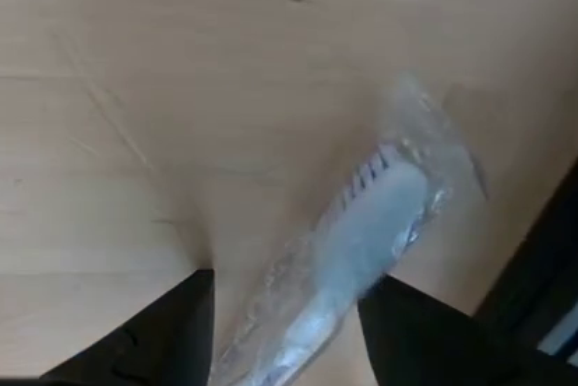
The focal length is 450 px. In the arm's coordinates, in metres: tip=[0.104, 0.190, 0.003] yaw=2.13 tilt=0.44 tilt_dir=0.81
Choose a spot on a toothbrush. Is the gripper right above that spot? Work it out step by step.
Toothbrush: at (366, 228)
Spot straight below the gripper: (285, 286)
Gap right in the picture ≈ 0.016 m
Gap up in the picture ≈ 0.018 m
Picture right, in the arm's axes = (cos(yaw), sin(yaw)) = (cos(2.13), sin(2.13)) = (-0.531, 0.848)
Picture up, in the arm's axes = (-sin(yaw), cos(yaw)) = (-0.848, -0.531)
Move = gap right × picture right + gap up × picture up = 0.016 × (-0.531, 0.848) + 0.018 × (-0.848, -0.531) = (-0.024, 0.004) m
Target = tip + move = (0.104, 0.190) + (-0.024, 0.004) = (0.080, 0.194) m
Distance to move = √((-0.024)² + 0.004²) = 0.024 m
Lined up (within 0.02 m)? 0.024 ≥ 0.02, so no
